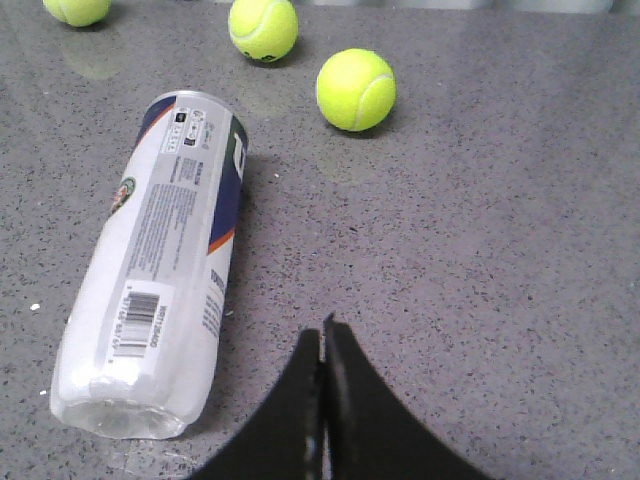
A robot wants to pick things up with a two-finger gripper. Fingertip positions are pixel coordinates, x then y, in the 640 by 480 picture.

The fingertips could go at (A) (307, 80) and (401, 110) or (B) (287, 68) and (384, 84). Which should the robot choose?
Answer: A

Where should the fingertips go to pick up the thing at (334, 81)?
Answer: [[307, 89], [404, 100]]

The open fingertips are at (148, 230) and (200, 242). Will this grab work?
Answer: No

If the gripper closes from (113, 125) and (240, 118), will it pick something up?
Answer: No

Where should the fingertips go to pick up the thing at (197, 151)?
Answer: [[96, 236], [248, 243]]

